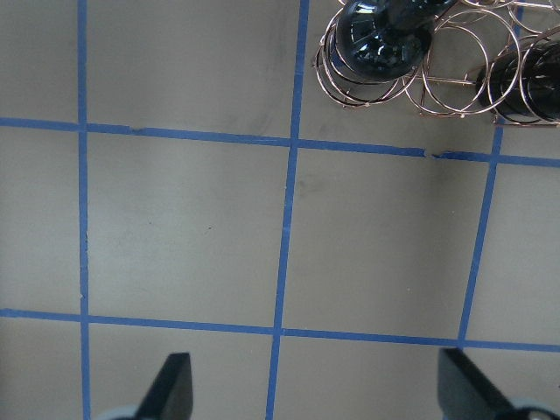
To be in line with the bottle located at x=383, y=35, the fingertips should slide 5.6 cm right.
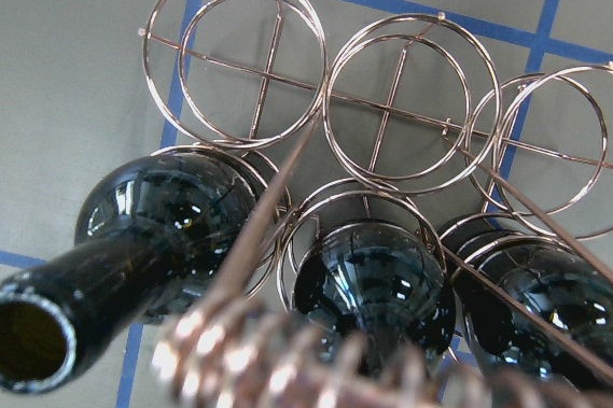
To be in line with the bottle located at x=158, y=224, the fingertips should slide 7.7 cm left.
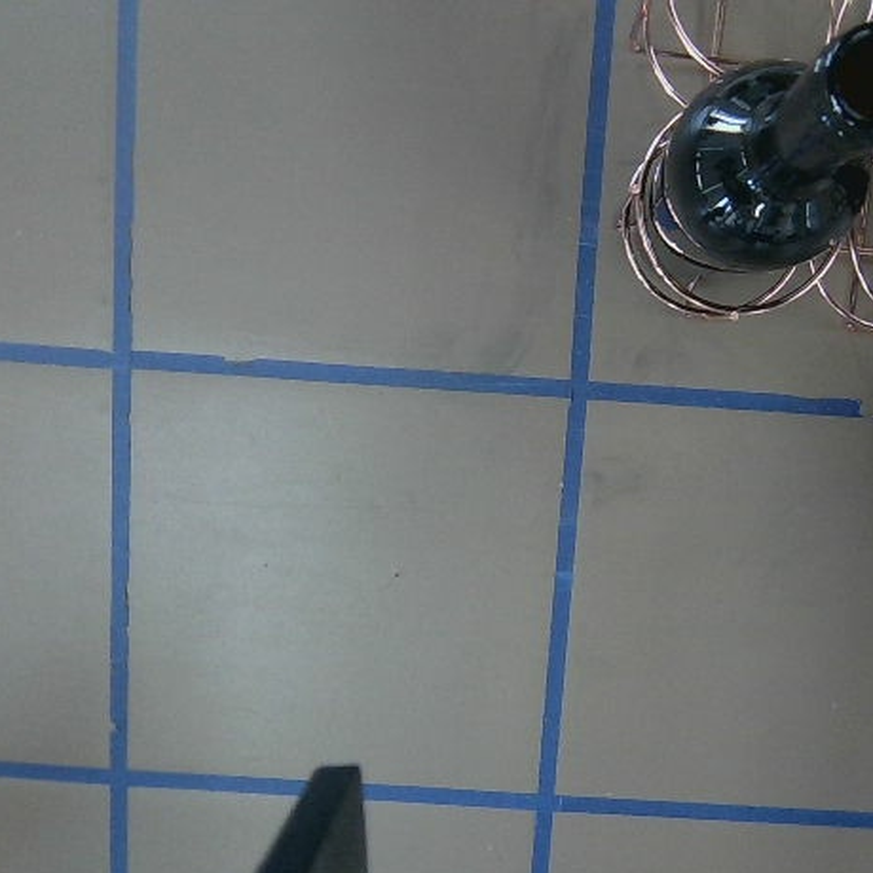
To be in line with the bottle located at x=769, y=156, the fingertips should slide 5.2 cm right.
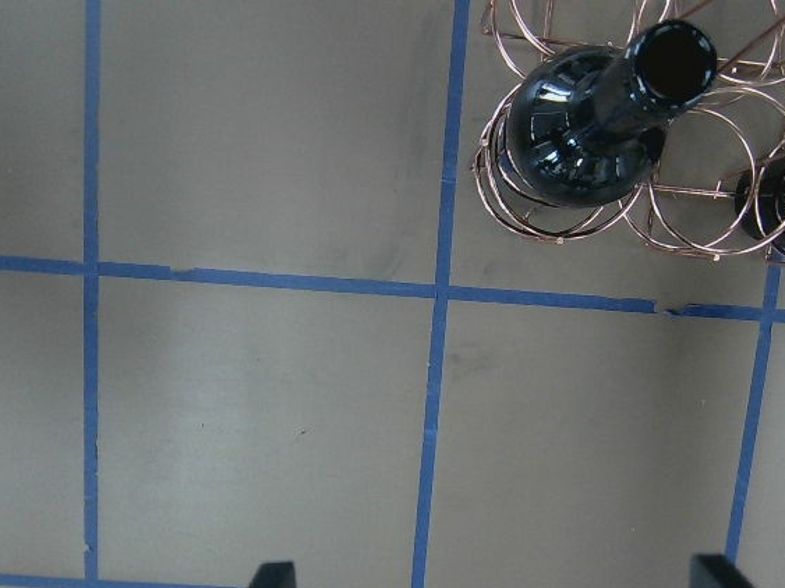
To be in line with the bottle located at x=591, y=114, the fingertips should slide 4.5 cm right.
